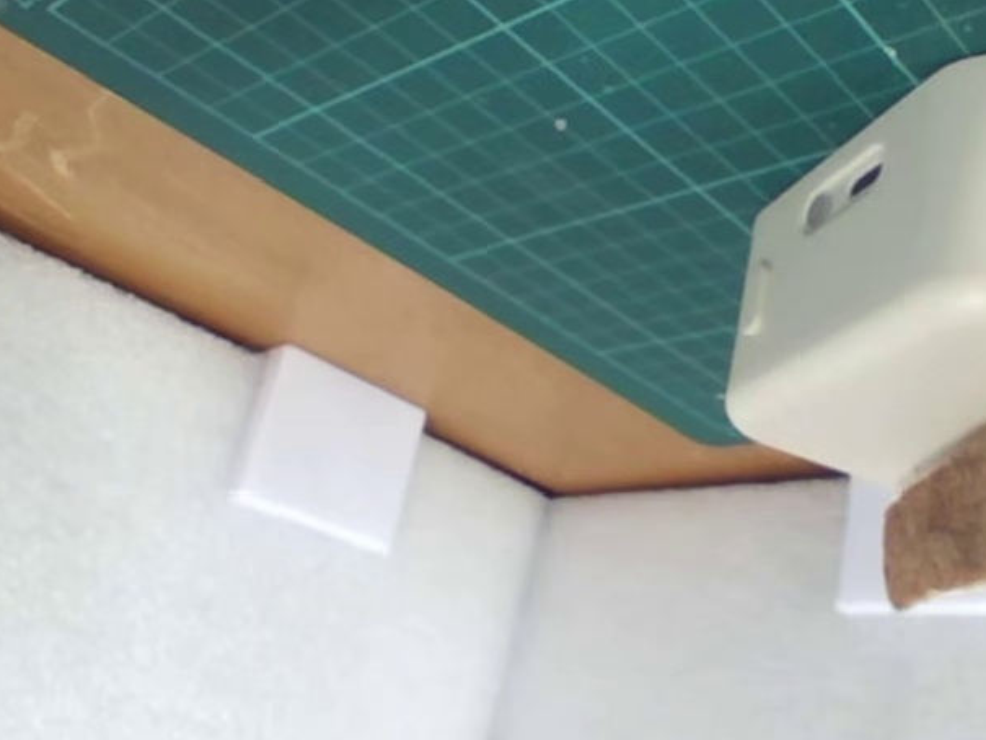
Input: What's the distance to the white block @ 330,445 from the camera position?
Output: 51.4 centimeters
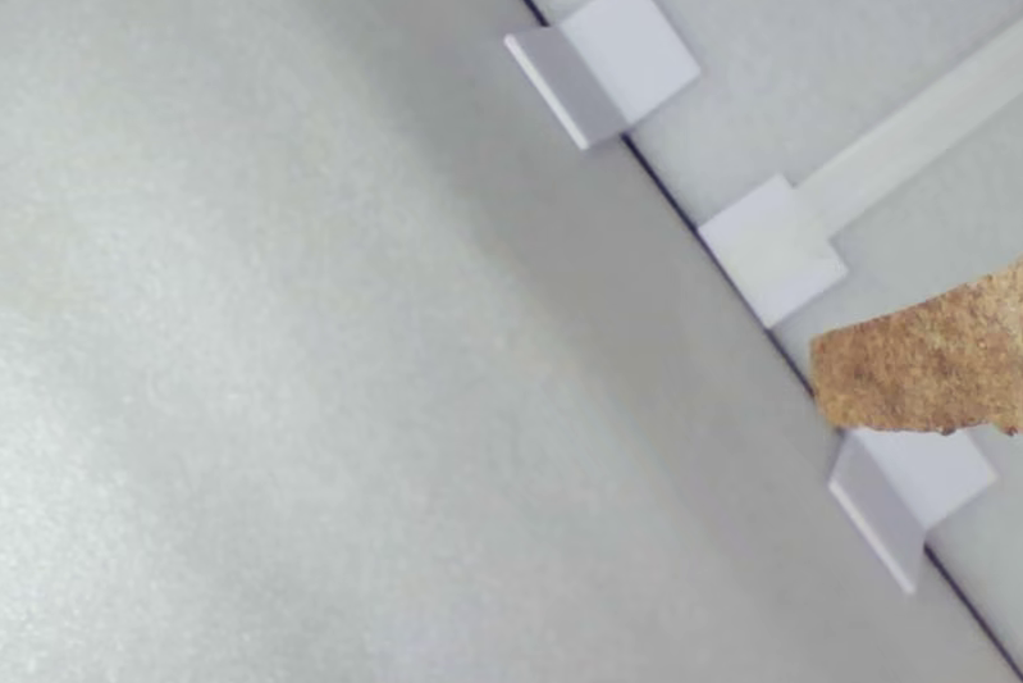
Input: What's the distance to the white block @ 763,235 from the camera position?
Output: 54.5 centimeters
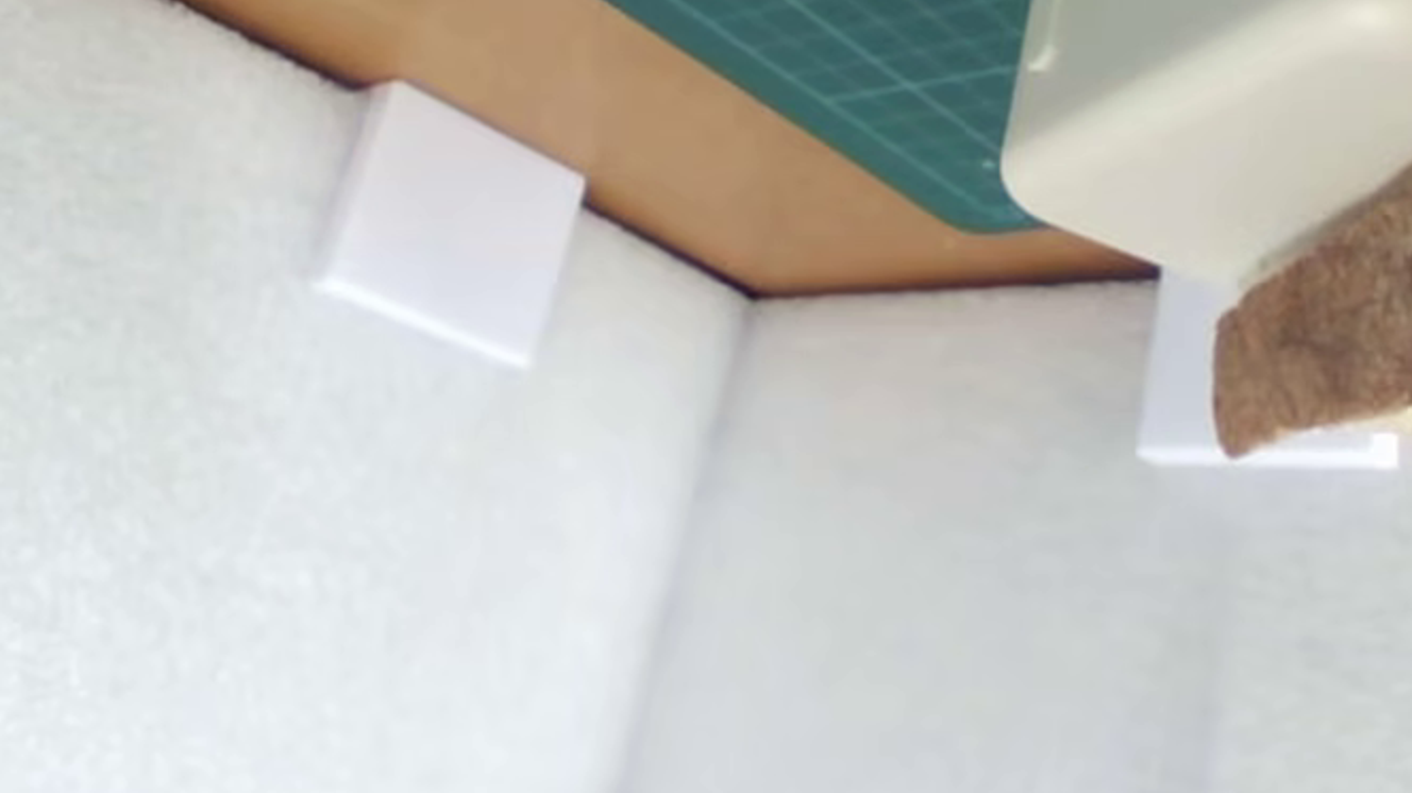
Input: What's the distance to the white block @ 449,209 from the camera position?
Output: 49.2 centimeters
